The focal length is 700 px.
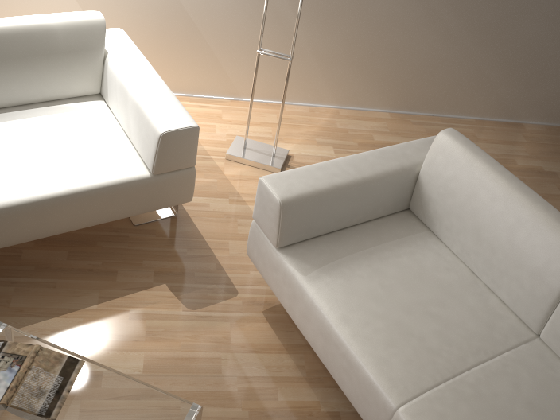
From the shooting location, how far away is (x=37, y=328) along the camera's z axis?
2.59 metres

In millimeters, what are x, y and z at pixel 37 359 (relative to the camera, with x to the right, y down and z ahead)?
(-709, 432, 2139)

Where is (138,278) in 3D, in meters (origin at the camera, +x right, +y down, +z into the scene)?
(-0.56, 0.27, 2.84)

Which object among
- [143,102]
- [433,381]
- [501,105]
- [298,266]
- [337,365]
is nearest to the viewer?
[433,381]

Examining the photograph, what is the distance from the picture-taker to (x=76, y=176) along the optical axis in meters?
2.65

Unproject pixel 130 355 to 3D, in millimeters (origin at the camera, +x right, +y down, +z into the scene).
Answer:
(-528, 504, 2566)

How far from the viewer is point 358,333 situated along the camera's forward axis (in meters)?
2.28

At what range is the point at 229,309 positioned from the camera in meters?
2.79

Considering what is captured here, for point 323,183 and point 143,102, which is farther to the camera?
point 143,102

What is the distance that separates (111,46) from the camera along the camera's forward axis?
10.1ft

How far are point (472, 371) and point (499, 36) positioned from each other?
2299 mm

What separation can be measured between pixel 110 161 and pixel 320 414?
1.21 meters

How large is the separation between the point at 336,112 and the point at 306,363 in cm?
179

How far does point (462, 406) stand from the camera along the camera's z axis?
2.12 meters

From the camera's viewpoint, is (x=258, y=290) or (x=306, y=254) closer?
(x=306, y=254)

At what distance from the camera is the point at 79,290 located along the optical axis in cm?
275

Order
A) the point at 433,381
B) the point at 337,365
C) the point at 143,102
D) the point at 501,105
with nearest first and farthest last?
the point at 433,381, the point at 337,365, the point at 143,102, the point at 501,105

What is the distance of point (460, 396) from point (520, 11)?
2.45m

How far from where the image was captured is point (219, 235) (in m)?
3.10

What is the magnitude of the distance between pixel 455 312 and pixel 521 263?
275 millimetres

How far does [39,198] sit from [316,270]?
103cm

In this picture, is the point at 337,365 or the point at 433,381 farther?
the point at 337,365

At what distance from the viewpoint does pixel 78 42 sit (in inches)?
115
